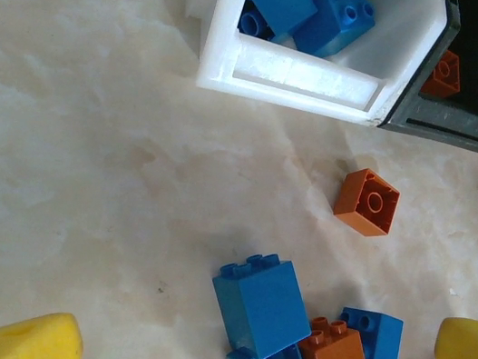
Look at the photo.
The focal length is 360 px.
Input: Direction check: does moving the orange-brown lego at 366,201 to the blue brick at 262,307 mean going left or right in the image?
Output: left
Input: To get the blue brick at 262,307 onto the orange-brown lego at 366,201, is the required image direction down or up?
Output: up
